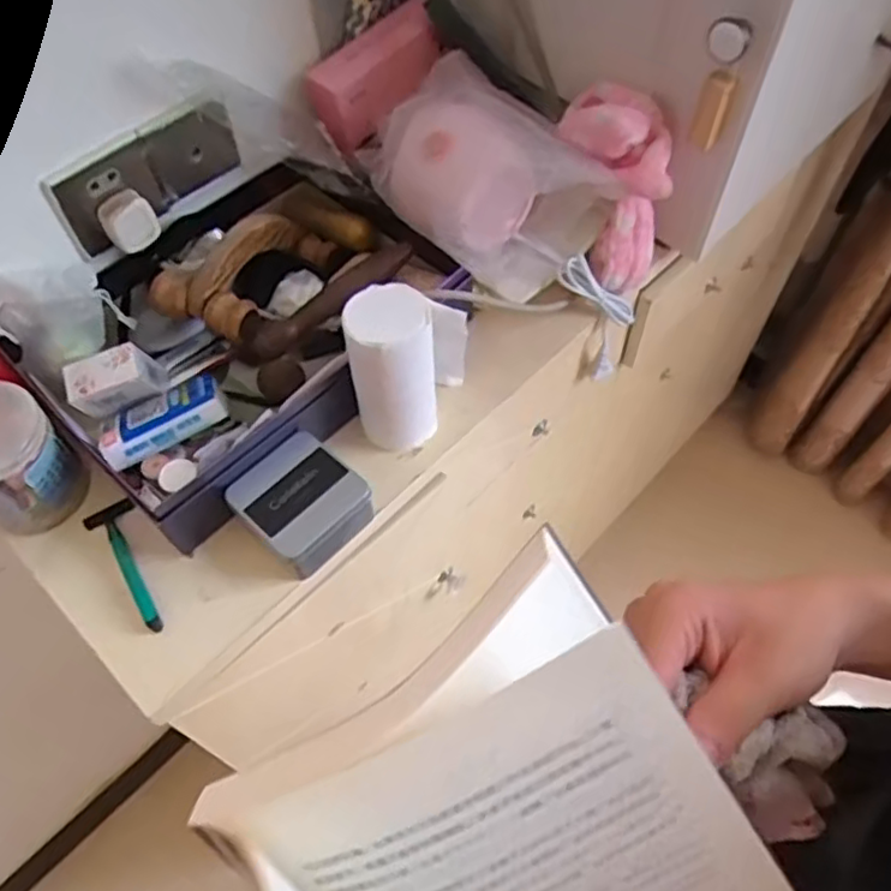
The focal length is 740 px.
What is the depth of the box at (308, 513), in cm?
59.0
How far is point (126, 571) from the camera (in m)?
0.586
